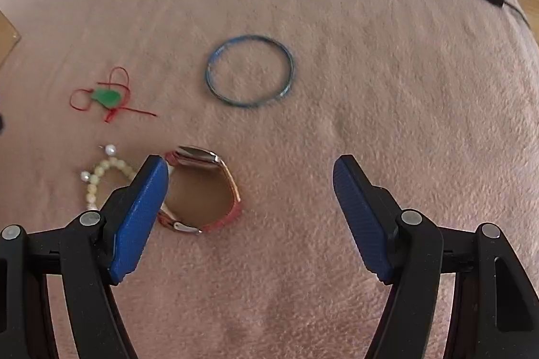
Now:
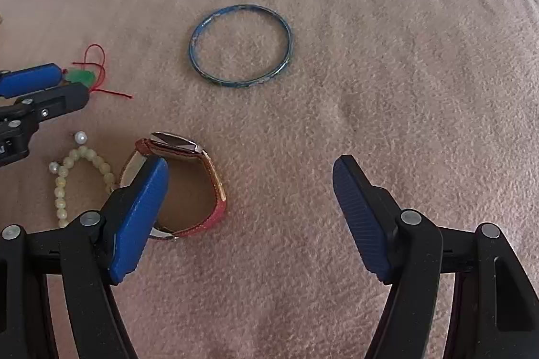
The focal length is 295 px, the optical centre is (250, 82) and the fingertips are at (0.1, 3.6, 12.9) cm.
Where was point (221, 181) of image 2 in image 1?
[237, 185]
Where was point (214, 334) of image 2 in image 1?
[230, 315]
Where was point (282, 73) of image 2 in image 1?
[285, 95]
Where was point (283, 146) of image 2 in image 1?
[287, 156]
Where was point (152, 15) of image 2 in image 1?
[170, 42]
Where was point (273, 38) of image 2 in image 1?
[277, 65]
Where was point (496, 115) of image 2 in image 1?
[471, 129]
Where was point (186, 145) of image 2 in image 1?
[207, 156]
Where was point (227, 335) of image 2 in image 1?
[241, 315]
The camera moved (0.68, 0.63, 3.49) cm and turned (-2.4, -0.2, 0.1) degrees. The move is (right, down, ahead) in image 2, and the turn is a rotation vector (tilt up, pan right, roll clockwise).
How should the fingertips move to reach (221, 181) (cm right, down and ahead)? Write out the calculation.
Same point in image 1: (237, 185)
Lens distortion: small
Corrected for the turn = (237, 185) rotated by (2.4, 0.2, -0.1) degrees = (238, 171)
Parallax in x = 238 - 221 = 17 px
Pixels from centre = 238 - 250 = -12 px
Depth = (focal length * move right - pixels from centre * move ahead) / parallax = (295 * 0.68 - (-12) * 3.49) / 17 = (200.6 - (-41.88)) / 17 = 242.48 / 17 = 14.3 cm
Right of the camera ~ -1.4 cm
Down from the camera ~ 5.0 cm
From the fingertips = (right, down, depth) - fingertips = (-1.4, 5.0, 14.3) - (0.1, 3.6, 12.9) = (-1.5, 1.4, 1.4) cm
If I closed now, would that point be between the fingertips? maybe
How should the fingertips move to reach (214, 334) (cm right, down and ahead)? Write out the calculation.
Same point in image 1: (230, 315)
Lens distortion: too large to triangulate
Estimated depth ~ 11.0 cm
Right of the camera ~ -1.8 cm
Down from the camera ~ 13.1 cm
From the fingertips = (right, down, depth) - fingertips = (-1.8, 13.1, 11.0) - (0.1, 3.6, 12.9) = (-1.9, 9.5, -1.9) cm
If I closed now, would that point be between the fingertips? no
